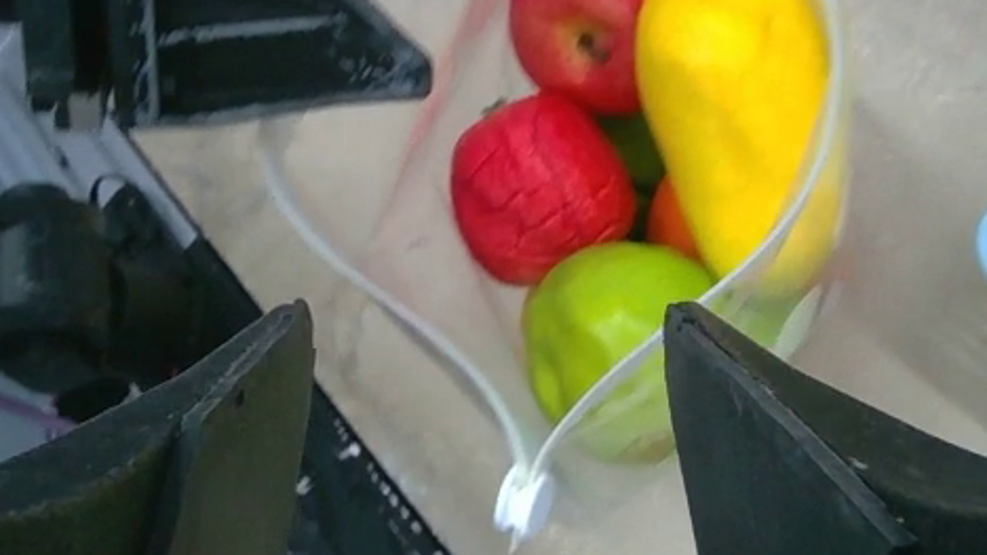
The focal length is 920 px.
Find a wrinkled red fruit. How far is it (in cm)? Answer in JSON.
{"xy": [540, 182], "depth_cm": 31.5}
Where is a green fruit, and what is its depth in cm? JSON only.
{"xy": [597, 302], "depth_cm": 27.8}
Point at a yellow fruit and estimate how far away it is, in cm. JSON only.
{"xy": [734, 49], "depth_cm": 27.6}
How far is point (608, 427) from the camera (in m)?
0.264
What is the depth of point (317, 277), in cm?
50.9
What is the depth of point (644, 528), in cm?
39.8
